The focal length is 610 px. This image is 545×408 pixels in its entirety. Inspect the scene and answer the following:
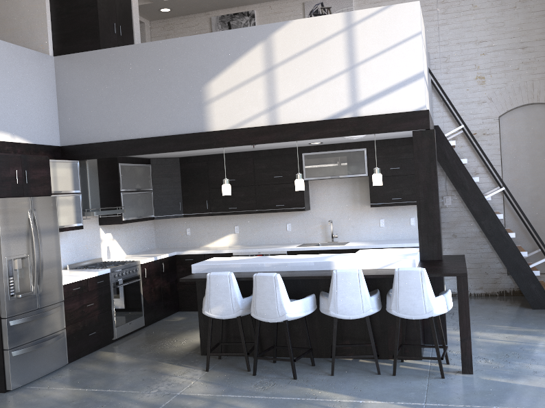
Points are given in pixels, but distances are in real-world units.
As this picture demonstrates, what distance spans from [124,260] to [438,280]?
13.2ft

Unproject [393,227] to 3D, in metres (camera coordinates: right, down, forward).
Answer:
(1.71, 0.33, 8.62)

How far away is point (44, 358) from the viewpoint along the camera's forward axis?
590 cm

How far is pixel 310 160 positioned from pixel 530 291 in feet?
10.8

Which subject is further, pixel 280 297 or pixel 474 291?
pixel 474 291

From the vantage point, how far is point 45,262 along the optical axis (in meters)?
5.98

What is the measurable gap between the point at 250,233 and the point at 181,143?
265 centimetres

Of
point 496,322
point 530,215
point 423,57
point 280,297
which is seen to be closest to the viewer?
point 280,297

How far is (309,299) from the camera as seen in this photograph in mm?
5590

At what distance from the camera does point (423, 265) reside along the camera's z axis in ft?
19.2

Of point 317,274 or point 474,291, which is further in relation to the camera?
point 474,291

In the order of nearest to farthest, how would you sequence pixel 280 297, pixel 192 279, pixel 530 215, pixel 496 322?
1. pixel 280 297
2. pixel 192 279
3. pixel 496 322
4. pixel 530 215

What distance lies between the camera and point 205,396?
5.06 metres

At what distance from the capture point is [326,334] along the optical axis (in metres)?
5.98

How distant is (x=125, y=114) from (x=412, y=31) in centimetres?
337

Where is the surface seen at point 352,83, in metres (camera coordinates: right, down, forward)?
(0.84, -1.26, 6.39)

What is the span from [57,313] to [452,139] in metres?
5.79

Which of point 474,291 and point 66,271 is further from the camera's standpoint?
point 474,291

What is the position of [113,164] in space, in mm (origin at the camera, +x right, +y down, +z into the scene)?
(-2118, -530, 8069)

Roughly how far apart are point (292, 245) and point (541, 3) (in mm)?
4739

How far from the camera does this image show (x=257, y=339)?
5.54 m

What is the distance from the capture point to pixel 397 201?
8.27 metres

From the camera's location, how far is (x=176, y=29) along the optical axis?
32.4ft
